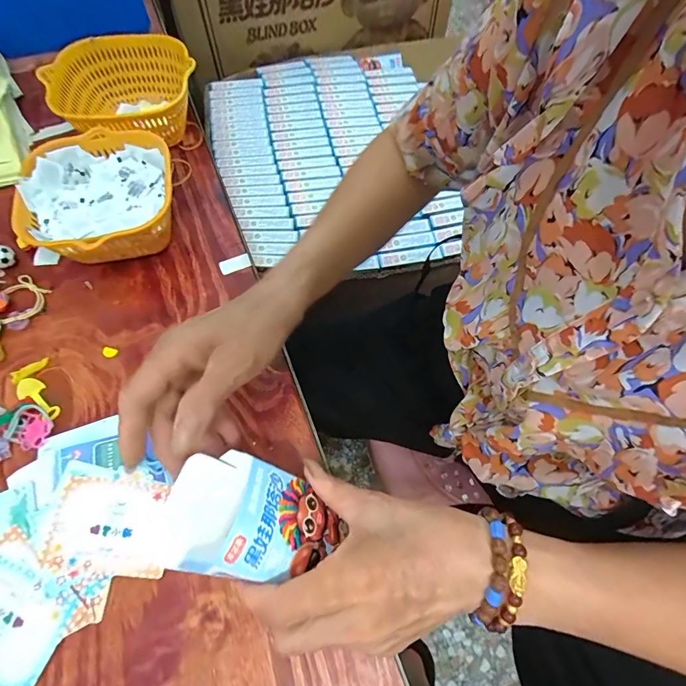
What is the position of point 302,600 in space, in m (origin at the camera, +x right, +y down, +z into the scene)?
(-0.021, 0.133, 0.195)

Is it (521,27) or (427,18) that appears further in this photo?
(427,18)

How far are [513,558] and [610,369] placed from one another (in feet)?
0.373

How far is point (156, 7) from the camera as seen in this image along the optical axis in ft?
1.884

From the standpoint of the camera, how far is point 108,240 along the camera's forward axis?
334mm

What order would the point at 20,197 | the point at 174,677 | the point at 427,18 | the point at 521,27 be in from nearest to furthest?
the point at 521,27
the point at 174,677
the point at 20,197
the point at 427,18

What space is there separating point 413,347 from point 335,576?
370 mm

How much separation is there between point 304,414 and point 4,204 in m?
0.415

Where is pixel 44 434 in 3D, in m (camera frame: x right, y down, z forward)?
(-0.245, 0.075, 0.310)

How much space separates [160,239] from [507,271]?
0.318 m

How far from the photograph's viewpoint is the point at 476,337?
0.280 metres

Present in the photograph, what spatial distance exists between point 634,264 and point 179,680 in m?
0.378

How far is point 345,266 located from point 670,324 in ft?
0.687

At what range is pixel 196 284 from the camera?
1.264 feet

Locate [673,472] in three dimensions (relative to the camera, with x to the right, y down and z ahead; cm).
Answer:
(17.3, 6.8, 19.7)

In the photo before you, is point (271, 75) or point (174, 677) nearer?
point (174, 677)

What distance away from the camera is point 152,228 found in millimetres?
345

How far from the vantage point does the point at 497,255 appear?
258 mm

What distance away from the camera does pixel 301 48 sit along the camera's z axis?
2.337ft

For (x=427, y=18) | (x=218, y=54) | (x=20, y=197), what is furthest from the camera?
(x=427, y=18)

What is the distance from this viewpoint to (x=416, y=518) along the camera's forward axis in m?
0.219

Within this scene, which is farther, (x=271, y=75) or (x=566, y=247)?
(x=271, y=75)

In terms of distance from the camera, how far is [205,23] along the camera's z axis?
63.5cm
